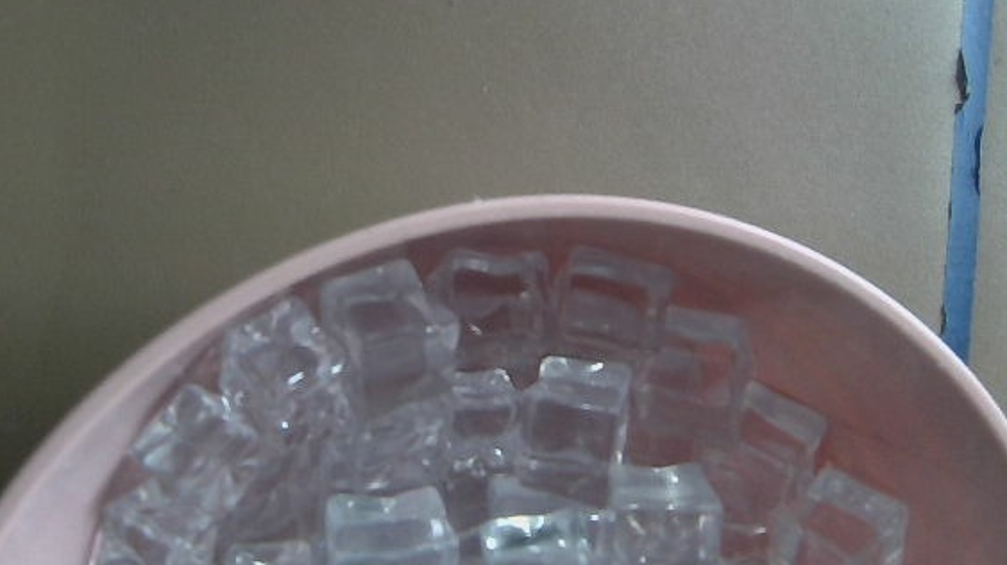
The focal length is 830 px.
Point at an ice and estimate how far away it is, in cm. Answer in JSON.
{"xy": [841, 535], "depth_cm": 18.4}
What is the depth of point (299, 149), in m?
0.221
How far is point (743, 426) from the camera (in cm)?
18.6
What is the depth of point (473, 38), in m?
0.227
